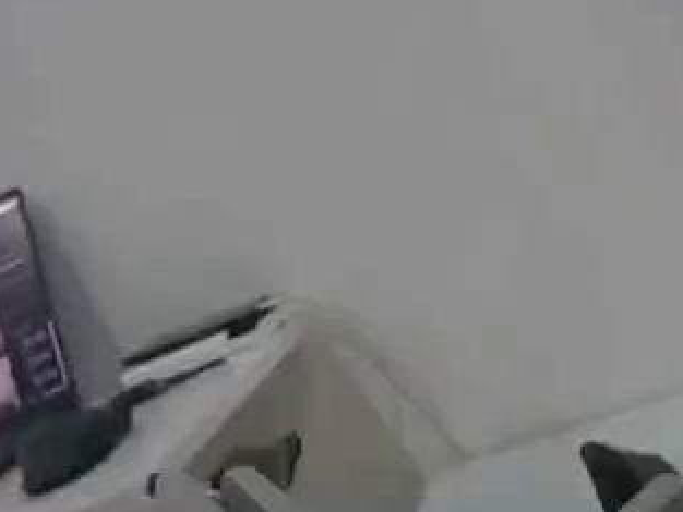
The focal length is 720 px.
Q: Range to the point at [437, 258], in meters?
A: I'd say 0.720 m.
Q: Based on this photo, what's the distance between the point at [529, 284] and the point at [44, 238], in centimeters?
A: About 54.0 cm apart.
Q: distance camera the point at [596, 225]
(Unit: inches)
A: The point at [596, 225] sits about 26.2 in away.
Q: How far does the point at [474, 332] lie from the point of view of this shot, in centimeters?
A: That's 72.5 cm.
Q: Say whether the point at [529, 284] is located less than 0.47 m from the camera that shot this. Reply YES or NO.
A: NO
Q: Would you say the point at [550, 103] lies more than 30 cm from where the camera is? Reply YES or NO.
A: YES
